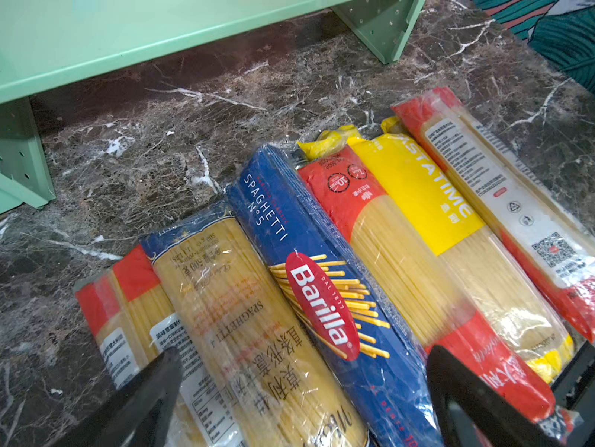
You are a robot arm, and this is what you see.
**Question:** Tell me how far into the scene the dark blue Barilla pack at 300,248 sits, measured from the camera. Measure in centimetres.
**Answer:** 20.2

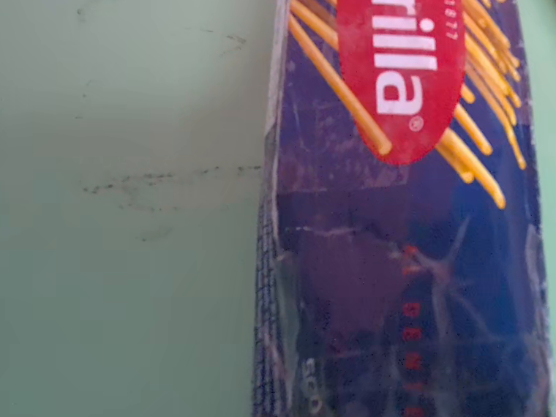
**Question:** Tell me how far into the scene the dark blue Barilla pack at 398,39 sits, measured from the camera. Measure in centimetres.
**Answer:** 9.8

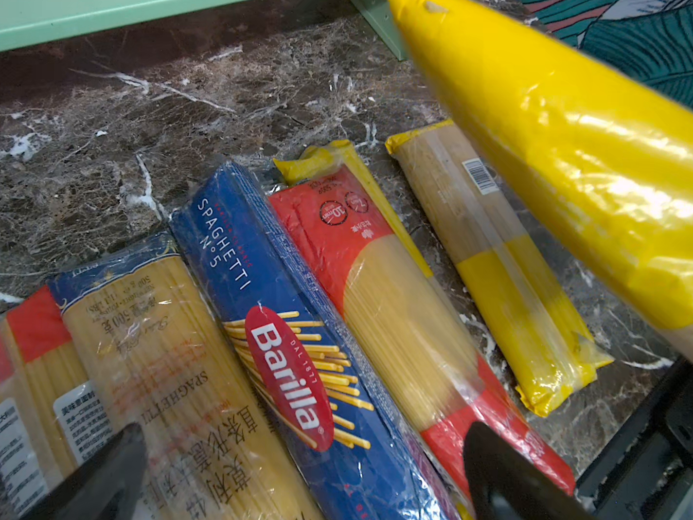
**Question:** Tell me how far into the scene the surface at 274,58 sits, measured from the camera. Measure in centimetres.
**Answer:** 37.2

